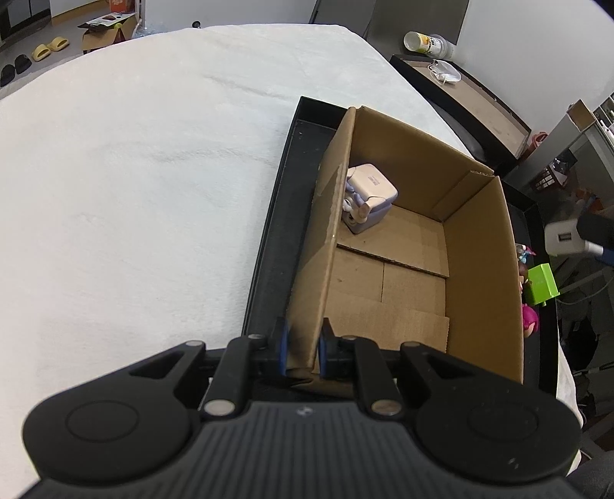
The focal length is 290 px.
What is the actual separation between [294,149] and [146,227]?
17.1 centimetres

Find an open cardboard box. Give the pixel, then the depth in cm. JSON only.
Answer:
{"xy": [476, 268], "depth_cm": 22.6}

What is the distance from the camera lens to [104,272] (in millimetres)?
194

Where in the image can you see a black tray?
(268,245)

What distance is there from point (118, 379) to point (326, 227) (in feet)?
0.416

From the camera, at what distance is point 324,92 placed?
36.0cm

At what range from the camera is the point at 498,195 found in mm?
211

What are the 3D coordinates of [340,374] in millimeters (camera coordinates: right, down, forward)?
(14, 44, 99)

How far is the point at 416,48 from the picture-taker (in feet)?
1.888

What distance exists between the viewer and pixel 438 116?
42.0 cm

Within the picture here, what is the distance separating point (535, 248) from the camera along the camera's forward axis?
13.54 inches

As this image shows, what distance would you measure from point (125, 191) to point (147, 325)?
13.0 cm

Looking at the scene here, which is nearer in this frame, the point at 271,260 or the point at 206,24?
the point at 271,260

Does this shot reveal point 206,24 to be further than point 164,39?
Yes

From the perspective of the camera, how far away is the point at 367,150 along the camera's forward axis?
0.231 meters

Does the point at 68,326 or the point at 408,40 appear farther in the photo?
the point at 408,40

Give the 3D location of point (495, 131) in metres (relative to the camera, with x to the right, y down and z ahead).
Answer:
(0.473, -0.305, 0.533)

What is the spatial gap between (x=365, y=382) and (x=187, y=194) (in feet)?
0.755

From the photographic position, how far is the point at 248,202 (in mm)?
255
